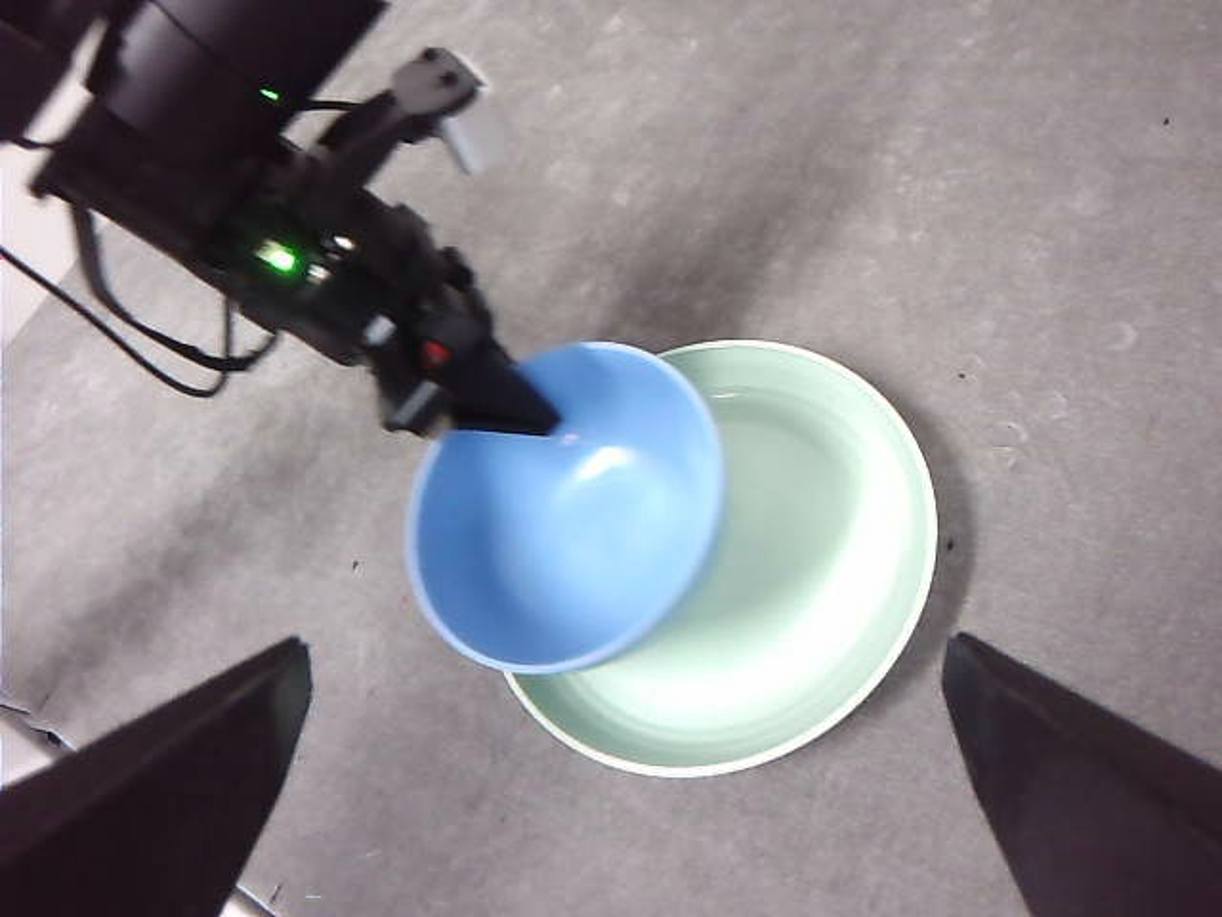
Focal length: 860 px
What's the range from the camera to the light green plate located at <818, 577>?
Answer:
The camera is separated from the light green plate located at <818, 577> by 361 millimetres.
